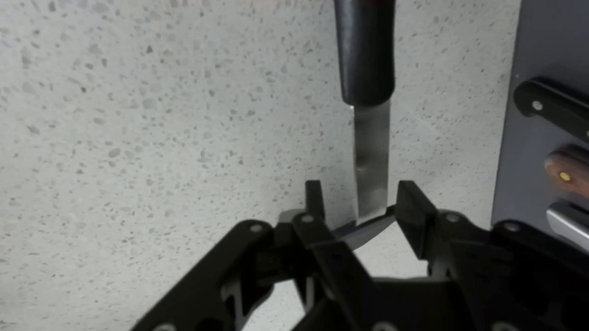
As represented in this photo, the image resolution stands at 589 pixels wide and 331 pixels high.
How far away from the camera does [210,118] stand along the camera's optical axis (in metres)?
0.16

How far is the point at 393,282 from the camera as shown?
96 millimetres

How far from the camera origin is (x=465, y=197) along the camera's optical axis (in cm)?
33.9

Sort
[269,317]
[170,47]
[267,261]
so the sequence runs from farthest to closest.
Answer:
[269,317], [170,47], [267,261]

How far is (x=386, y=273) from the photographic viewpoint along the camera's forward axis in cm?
36.1

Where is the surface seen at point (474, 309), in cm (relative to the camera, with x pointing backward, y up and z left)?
(-7.5, -3.2, -3.9)

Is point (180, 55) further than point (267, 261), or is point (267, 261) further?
point (180, 55)

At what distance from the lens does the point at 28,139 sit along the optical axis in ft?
0.44

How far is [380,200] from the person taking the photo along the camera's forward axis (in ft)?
0.60

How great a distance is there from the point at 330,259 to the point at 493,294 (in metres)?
0.04

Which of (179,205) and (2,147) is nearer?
(2,147)

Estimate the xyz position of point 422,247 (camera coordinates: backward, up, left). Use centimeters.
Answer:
(-13.8, -3.3, -5.1)

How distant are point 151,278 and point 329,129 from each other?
5.66 inches

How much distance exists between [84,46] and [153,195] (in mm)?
78

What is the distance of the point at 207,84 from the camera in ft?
0.50

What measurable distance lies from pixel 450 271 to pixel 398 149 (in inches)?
6.13

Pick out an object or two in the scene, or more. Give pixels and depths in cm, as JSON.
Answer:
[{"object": "counter", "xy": [161, 138], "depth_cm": 15.8}]

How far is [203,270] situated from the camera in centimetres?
9.6
